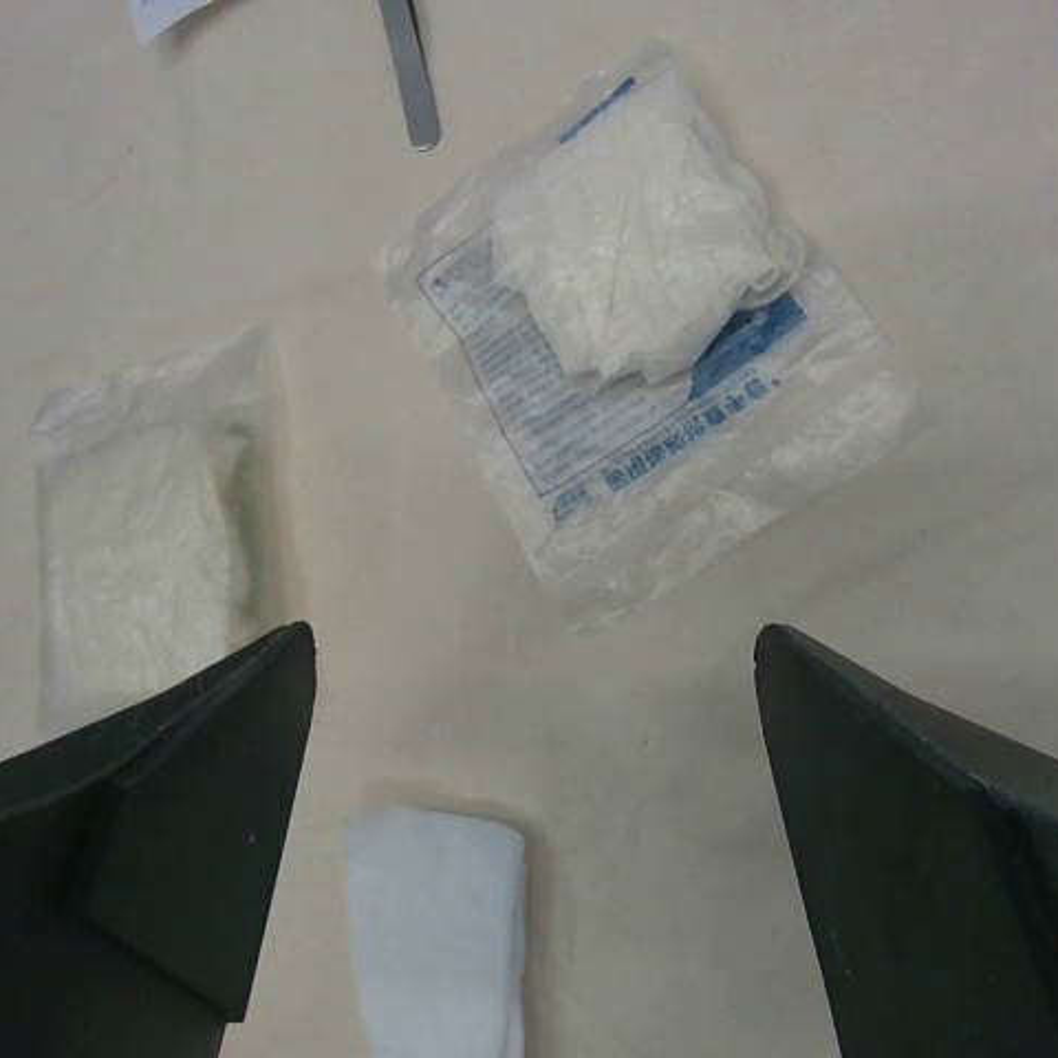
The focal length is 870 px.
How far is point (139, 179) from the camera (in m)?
0.307
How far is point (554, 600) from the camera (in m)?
0.226
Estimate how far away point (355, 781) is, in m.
0.243
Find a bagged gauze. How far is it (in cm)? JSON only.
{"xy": [635, 236], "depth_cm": 21.8}
